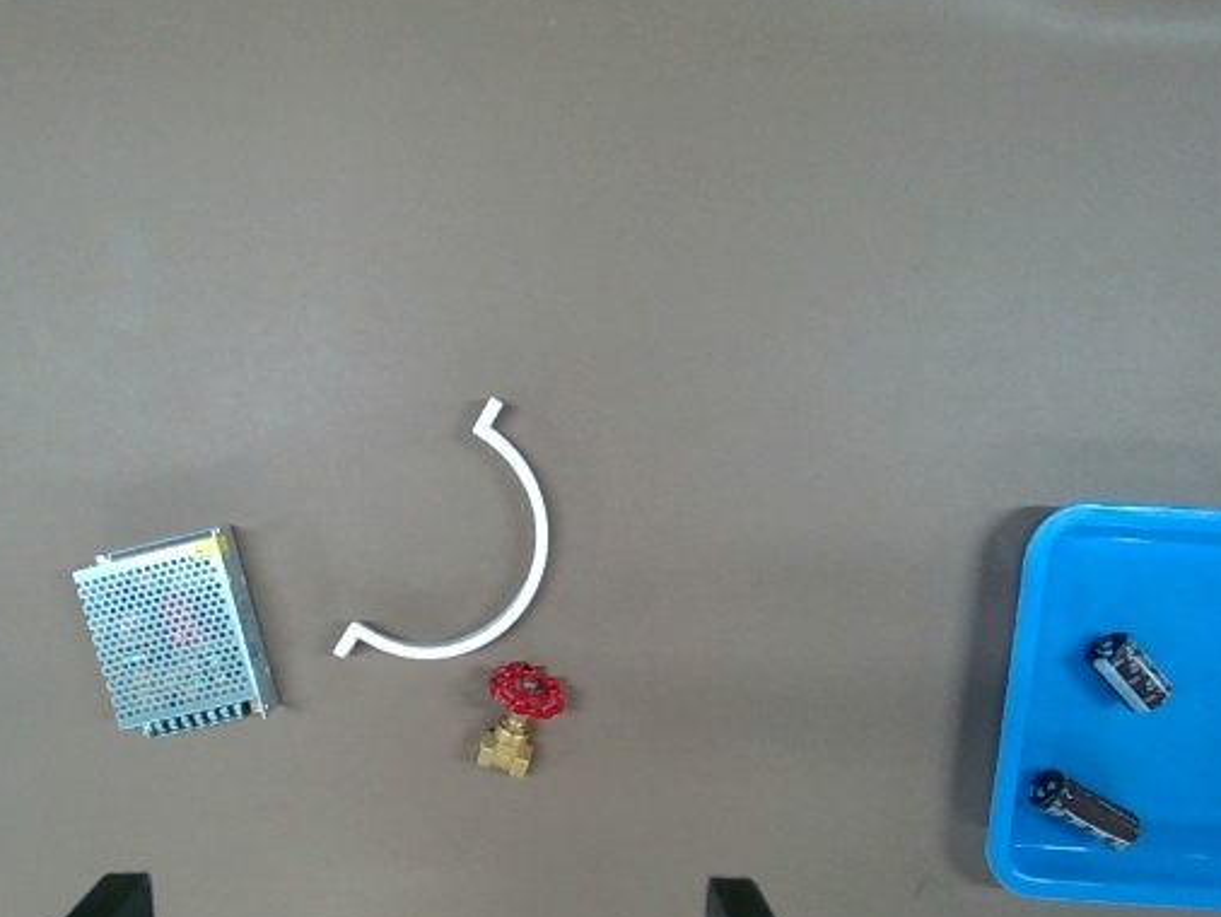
The horizontal direction the white curved strip must move in the image to reach the dark electrolytic capacitor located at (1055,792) is right.
To reach the tray located at (1152,575), the white curved strip would have to move horizontally in the image, toward the right.
The tray located at (1152,575), when compared with the perforated metal box located at (167,606) in the photo, sits on the right.
